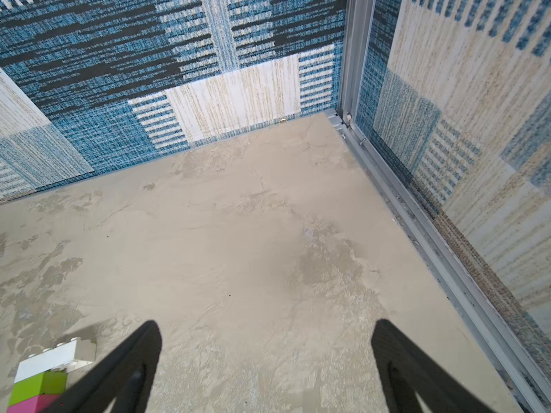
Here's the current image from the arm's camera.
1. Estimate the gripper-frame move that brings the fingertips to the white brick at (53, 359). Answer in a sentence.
In gripper coordinates, the offset from the fingertips to the white brick at (53, 359) is 23.8 centimetres to the left, 17.2 centimetres down and 9.5 centimetres forward.
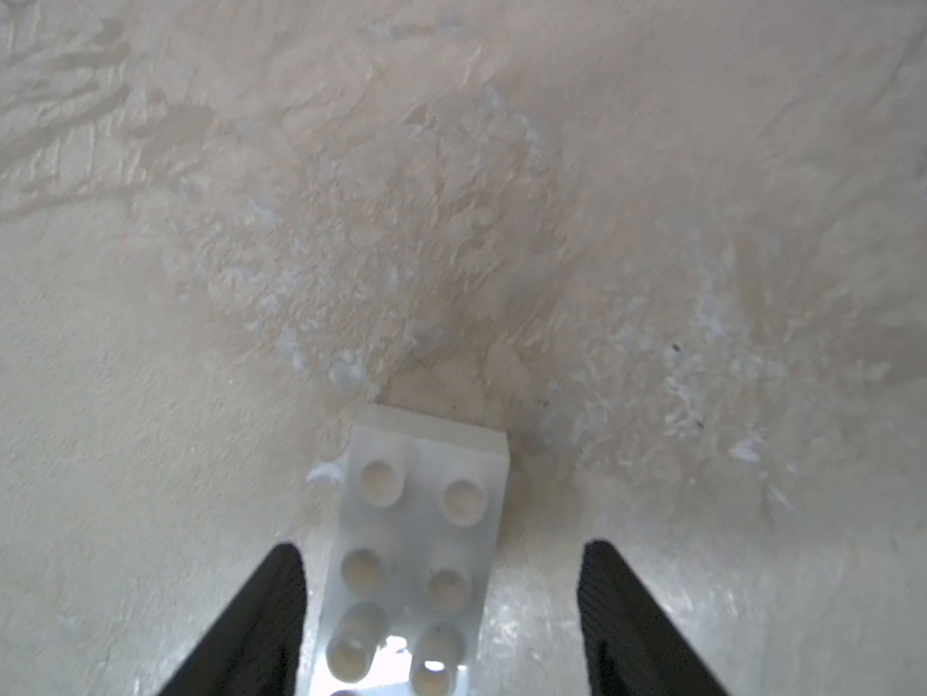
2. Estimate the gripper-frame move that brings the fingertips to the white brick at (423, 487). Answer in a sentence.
In gripper coordinates, the offset from the fingertips to the white brick at (423, 487) is 0.4 centimetres to the left, 0.5 centimetres up and 1.5 centimetres forward.
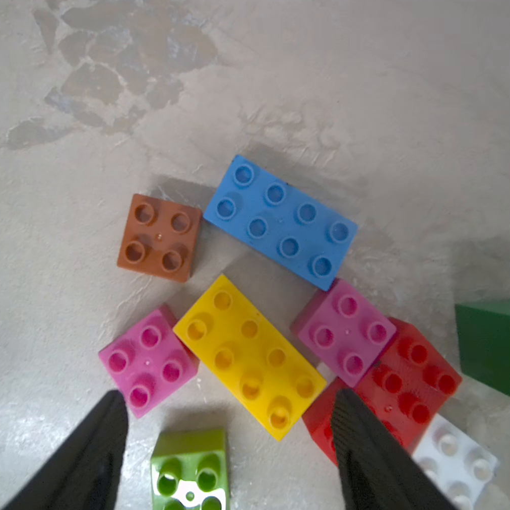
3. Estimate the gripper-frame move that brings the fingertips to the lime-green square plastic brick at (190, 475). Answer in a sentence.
In gripper coordinates, the offset from the fingertips to the lime-green square plastic brick at (190, 475) is 1.7 centimetres to the left, 6.6 centimetres down and 2.1 centimetres forward.
